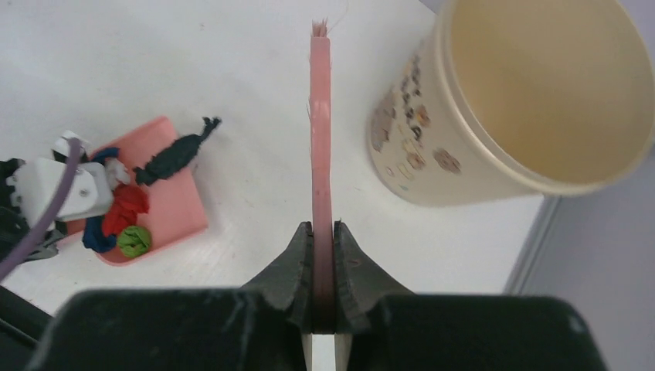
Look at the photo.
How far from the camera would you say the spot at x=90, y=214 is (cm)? The depth is 28.4 cm.
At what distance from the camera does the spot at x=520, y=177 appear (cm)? I'd estimate 28.6 cm.
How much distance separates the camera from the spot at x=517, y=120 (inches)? Around 16.7 in.
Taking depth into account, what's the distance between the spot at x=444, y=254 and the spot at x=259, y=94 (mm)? Somewhere around 368 mm.
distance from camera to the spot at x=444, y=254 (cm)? Depth: 51.2 cm.
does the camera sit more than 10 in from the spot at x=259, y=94 Yes.
